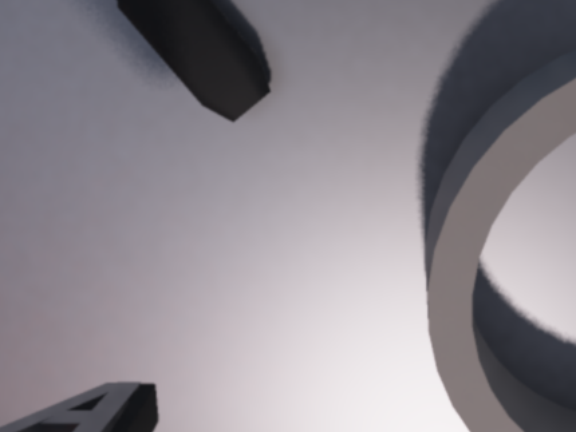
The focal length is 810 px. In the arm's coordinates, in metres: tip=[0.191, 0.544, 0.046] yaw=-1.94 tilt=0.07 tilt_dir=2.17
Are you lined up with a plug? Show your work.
Plug: pixel (173, 12)
Going straight down, the gripper lands at: (431, 317)
Gap right in the picture ≈ -0.047 m
Gap up in the picture ≈ 0.052 m
Picture right, in the arm's axes = (cos(yaw), sin(yaw)) = (cos(-1.94), sin(-1.94)) = (-0.361, -0.933)
Picture up, in the arm's axes = (-sin(yaw), cos(yaw)) = (0.933, -0.361)
Move = gap right × picture right + gap up × picture up = -0.047 × (-0.361, -0.933) + 0.052 × (0.933, -0.361) = (0.065, 0.025) m
Target = tip + move = (0.191, 0.544) + (0.065, 0.025) = (0.256, 0.569) m
Length of the move = √(0.065² + 0.025²) = 0.070 m
Lined up (within 0.02 m)? 0.070 ≥ 0.02, so no
